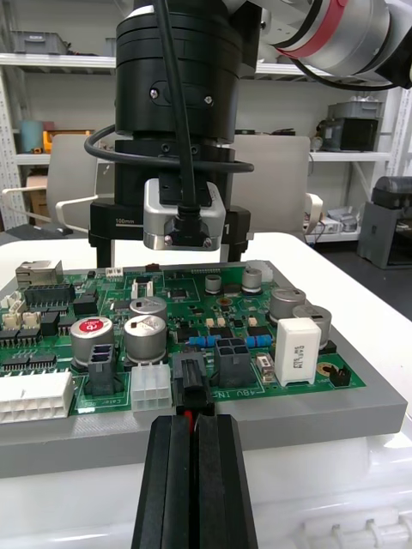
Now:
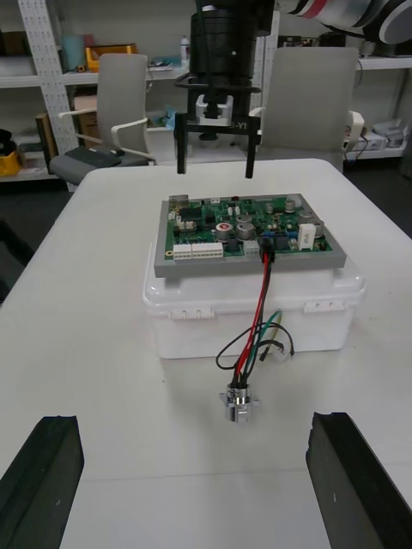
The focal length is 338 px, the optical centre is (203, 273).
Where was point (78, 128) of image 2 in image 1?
[30, 207]
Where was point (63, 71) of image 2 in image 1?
[18, 152]
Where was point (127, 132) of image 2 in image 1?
[73, 209]
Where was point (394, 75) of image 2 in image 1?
[341, 167]
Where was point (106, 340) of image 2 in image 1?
out of view
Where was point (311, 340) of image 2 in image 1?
out of view
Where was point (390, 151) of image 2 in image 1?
[346, 235]
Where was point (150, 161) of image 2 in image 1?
hidden
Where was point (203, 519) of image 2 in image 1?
out of view
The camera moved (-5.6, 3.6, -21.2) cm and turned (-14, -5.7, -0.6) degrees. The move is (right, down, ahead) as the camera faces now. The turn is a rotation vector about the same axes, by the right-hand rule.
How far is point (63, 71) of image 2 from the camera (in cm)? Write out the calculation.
Match in image 1: (18, 152)
Lens distortion: small
Corrected for the turn = (18, 152) rotated by (14, 5.7, 0.6) degrees = (41, 55)
Parallax in x = 41 - 63 = -22 px
Pixels from centre = 41 - 203 = -162 px
Depth = (focal length * move right - pixels from centre * move ahead) / parallax = (338 * (-5.6) - (-162) * (-21.2)) / (-22) = (-1892.8 - 3434.4) / (-22) = -5327.2 / (-22) = 242.1 cm
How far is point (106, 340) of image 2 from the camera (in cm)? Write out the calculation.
Match in image 1: out of view, so can't triangulate
Depth ~ 46.6 cm
